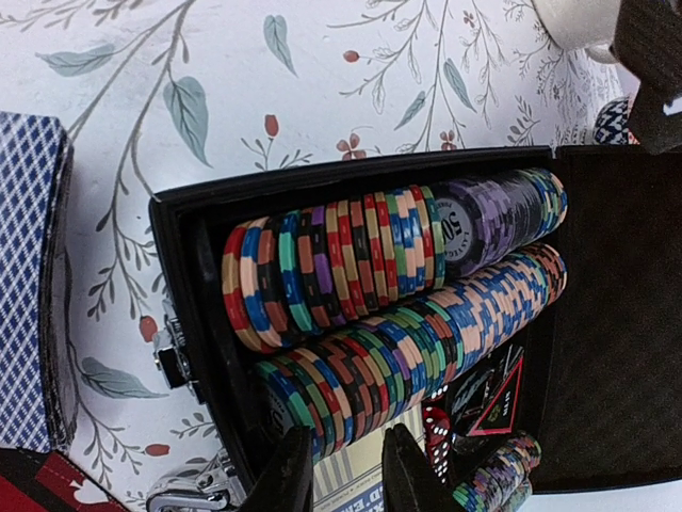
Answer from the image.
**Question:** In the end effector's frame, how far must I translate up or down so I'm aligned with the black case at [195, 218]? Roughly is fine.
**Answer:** Up by 6 cm

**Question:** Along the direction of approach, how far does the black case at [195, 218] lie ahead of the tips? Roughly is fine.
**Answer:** Around 2 cm

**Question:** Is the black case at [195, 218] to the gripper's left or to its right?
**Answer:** Left

